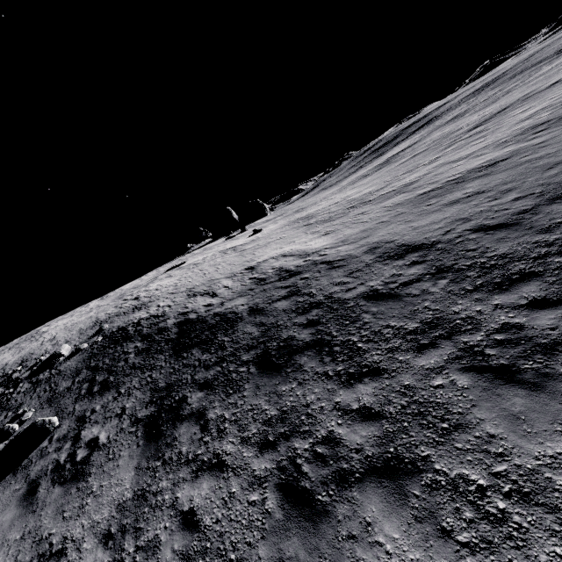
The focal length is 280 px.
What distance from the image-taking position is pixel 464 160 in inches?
683

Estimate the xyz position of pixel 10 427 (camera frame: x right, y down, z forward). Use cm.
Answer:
(-1183, 641, 1231)

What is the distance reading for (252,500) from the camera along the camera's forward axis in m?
5.32

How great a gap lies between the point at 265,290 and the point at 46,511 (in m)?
10.5

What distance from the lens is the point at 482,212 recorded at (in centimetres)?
1000

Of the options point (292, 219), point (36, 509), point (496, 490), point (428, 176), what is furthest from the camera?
point (292, 219)

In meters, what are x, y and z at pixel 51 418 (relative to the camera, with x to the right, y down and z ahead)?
(-9.30, 5.56, 11.38)

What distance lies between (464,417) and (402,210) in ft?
41.3

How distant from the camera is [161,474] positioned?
7062 millimetres

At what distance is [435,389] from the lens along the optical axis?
5238 millimetres

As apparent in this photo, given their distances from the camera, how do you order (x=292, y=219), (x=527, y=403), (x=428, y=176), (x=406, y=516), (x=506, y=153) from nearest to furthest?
(x=406, y=516) → (x=527, y=403) → (x=506, y=153) → (x=428, y=176) → (x=292, y=219)

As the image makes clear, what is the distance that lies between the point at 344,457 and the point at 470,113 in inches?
1900

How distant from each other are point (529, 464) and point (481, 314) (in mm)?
3190

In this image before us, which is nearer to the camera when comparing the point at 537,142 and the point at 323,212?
the point at 537,142

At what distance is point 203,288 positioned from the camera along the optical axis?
19.4 m

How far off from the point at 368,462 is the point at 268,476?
2073mm

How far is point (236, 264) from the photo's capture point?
21.8m

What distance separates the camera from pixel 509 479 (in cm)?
366

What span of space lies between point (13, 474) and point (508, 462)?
1450 cm

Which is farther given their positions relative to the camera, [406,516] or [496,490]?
[406,516]

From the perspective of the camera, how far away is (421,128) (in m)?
59.3

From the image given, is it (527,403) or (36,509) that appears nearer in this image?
(527,403)

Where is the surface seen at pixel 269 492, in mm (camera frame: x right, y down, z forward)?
(-224, 3984, 5301)
